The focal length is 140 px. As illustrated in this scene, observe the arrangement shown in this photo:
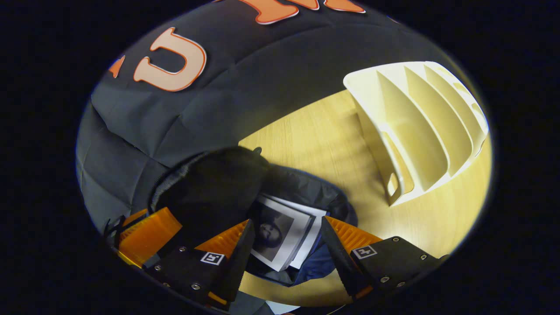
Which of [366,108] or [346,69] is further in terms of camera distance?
[346,69]

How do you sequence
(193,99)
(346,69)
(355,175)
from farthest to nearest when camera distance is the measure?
(193,99)
(346,69)
(355,175)

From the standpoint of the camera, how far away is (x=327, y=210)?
25.5 cm

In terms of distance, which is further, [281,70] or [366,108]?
[281,70]

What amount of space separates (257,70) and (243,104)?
15.6 cm

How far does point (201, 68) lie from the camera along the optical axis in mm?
280

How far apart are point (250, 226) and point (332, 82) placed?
20.33 inches

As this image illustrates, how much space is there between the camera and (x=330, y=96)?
464mm

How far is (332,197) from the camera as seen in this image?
26.2cm

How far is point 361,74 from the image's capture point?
18.0 cm

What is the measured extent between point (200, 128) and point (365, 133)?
1.963ft

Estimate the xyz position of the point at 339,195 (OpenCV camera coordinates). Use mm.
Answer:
(116, 75, 255)

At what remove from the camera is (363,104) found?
0.175 metres

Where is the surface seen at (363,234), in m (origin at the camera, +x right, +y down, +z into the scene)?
(0.070, 0.070, 0.090)

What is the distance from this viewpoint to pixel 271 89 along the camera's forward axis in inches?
16.11

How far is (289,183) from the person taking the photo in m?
0.308

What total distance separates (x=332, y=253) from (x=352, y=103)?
477 mm

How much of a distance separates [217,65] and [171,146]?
439 mm

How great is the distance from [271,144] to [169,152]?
47.3 cm

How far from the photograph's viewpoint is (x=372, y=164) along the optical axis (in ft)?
0.906

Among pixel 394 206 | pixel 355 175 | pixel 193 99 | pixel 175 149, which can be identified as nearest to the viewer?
pixel 394 206

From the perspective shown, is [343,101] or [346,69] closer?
[346,69]

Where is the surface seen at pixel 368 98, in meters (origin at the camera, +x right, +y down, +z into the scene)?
(0.183, -0.151, 0.225)
